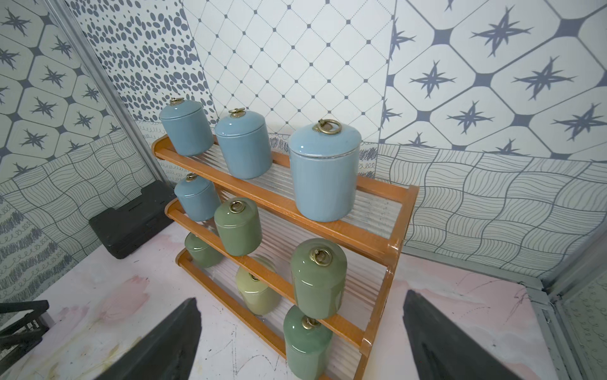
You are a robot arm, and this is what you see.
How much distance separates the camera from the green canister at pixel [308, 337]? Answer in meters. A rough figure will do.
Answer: I'd say 0.32m.
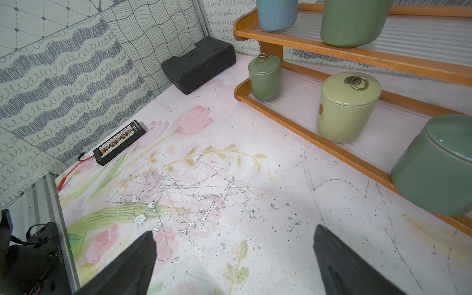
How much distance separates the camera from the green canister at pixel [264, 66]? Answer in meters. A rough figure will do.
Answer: I'd say 0.37m.
